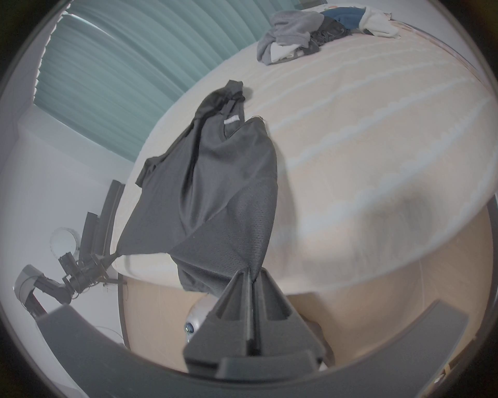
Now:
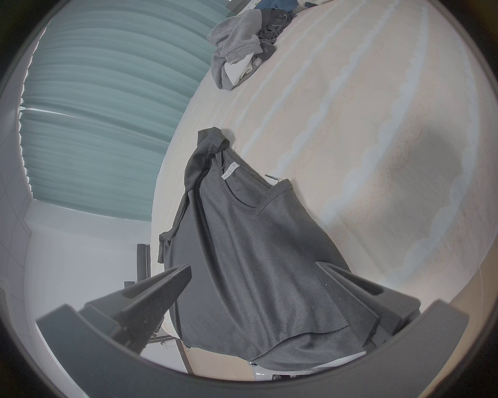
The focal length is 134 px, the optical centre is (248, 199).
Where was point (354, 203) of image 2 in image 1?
[326, 151]
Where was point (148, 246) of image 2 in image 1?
[122, 184]
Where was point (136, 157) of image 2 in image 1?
[147, 94]
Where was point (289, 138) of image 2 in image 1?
[297, 107]
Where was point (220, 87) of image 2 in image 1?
[259, 59]
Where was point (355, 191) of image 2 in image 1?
[329, 144]
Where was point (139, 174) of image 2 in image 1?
[142, 111]
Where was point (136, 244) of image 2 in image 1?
[112, 179]
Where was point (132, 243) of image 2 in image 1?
[108, 178]
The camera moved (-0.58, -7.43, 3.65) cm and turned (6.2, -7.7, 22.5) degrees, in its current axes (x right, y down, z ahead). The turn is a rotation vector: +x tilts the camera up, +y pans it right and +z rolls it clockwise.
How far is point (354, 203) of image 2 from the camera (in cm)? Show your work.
Same point in image 1: (326, 151)
Lens distortion: too large to triangulate
Depth: about 8.9 cm
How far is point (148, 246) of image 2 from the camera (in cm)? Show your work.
Same point in image 1: (122, 184)
Lens distortion: too large to triangulate
Depth: about 193.3 cm
